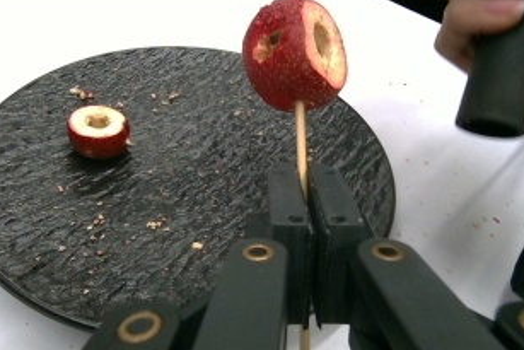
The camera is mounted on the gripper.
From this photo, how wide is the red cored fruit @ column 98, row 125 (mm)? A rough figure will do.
27
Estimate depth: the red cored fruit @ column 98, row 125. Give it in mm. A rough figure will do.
191
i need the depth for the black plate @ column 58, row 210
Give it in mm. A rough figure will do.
159
